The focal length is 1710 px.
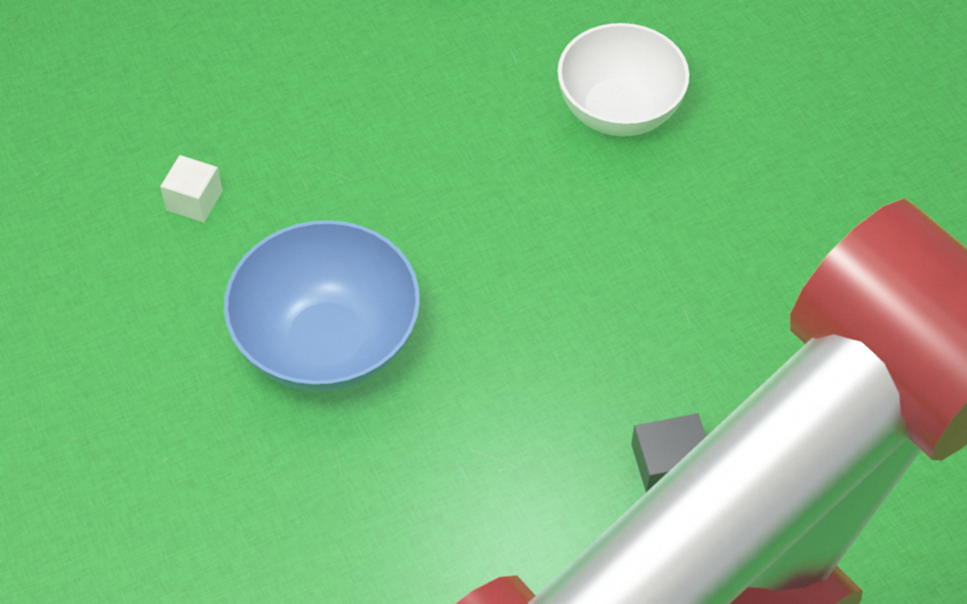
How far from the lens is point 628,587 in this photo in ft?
2.890

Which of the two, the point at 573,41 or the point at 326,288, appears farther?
the point at 573,41

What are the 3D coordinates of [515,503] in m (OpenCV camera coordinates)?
(0.024, 0.152, 1.281)

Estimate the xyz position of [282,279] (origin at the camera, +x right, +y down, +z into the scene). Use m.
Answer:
(-0.161, -0.018, 1.368)

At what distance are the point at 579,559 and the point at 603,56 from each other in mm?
687

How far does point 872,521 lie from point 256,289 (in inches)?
19.99

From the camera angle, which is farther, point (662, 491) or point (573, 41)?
point (573, 41)

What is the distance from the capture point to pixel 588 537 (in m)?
1.266

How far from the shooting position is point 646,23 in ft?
5.065

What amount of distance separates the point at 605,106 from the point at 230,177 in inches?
12.96

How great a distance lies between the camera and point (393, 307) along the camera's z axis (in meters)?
1.355

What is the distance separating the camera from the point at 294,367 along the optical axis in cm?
133.9

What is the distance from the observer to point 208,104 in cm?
149.1

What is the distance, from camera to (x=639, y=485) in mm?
1290

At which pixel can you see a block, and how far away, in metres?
[664, 445], 1.274 metres

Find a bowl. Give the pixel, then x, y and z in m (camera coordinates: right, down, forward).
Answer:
[622,78], at (0.123, -0.196, 1.502)

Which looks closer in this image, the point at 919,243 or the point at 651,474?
the point at 919,243

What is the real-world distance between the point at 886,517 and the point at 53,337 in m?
0.663

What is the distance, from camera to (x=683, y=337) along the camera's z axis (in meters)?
1.362
